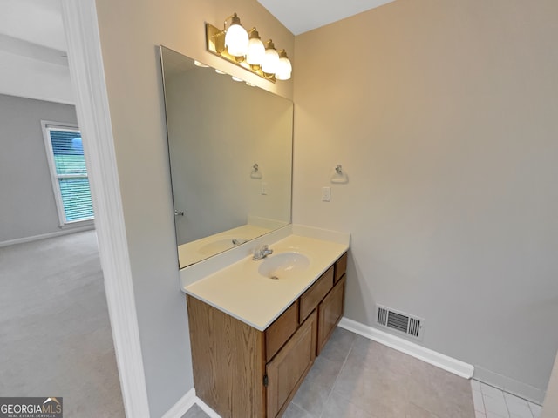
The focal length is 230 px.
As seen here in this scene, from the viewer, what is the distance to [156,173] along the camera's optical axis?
105cm

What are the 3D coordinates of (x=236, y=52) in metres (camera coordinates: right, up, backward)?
(-0.23, 0.85, -1.23)

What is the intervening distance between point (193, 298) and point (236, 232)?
55 centimetres

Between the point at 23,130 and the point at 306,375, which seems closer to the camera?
the point at 306,375

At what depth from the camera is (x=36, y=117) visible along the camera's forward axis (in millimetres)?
4000

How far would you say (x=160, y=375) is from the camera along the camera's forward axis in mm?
1180

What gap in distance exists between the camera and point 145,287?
1.06 metres

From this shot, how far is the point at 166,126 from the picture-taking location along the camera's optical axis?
1062mm

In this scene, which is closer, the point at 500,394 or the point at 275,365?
the point at 275,365

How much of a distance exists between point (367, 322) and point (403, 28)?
7.00 feet

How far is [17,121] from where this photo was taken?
3.80 meters

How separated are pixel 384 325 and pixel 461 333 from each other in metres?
0.49

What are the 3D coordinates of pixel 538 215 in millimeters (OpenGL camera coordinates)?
(1410, -36, -1234)

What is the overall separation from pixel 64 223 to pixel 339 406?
5.68 meters

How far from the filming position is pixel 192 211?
4.16 ft

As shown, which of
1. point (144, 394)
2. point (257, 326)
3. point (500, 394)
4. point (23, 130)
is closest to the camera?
point (257, 326)

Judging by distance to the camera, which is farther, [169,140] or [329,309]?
[329,309]

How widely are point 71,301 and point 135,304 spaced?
2.02m

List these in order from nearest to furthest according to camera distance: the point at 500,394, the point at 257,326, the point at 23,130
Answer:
the point at 257,326 < the point at 500,394 < the point at 23,130

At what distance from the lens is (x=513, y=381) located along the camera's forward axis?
1414mm

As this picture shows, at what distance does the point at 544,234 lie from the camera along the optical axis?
1.24m

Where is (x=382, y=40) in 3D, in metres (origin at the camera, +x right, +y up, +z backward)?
(0.68, 1.11, -1.50)

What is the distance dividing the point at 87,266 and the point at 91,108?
10.5ft
